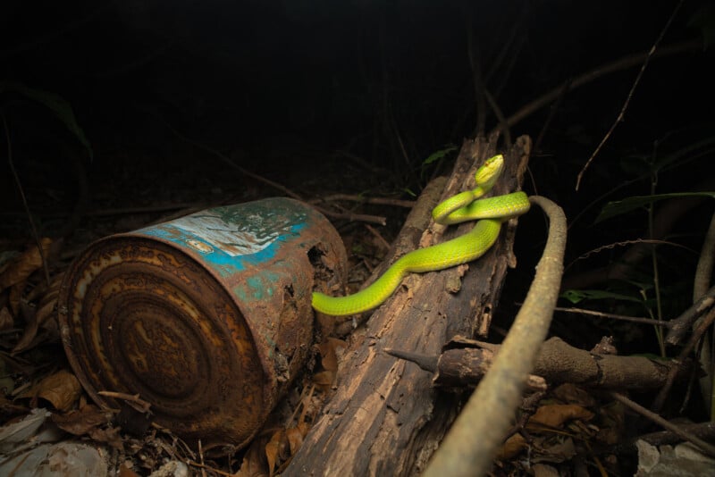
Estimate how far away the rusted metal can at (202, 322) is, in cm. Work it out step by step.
Edges: (61, 292), (345, 292)
Real span ≈ 18.6 cm
Apparent span = 345 - 61 = 284 px
Focal length ≈ 450 px
Distance from the camera = focal length * real span / apparent span = 450 * 18.6 / 284 = 29.5 cm
